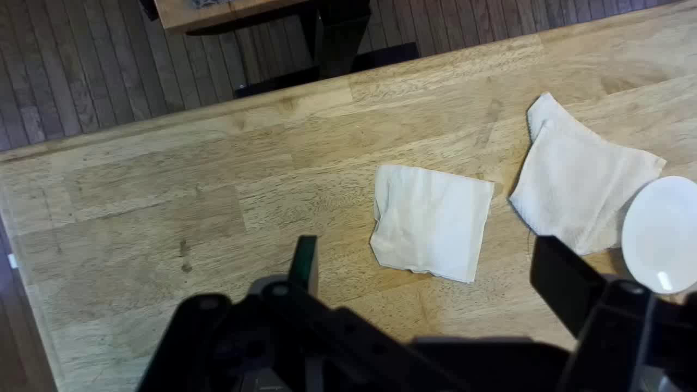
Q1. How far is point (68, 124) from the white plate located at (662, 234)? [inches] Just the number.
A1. 63.7

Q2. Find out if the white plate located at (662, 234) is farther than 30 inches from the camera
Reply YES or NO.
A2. NO

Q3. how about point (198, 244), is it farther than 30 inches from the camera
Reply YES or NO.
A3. NO

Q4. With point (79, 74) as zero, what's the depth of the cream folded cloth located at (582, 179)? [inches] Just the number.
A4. -30.2

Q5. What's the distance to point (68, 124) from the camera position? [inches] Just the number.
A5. 52.9

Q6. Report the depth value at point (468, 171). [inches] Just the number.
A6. 22.1

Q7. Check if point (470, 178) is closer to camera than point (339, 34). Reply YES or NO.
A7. YES

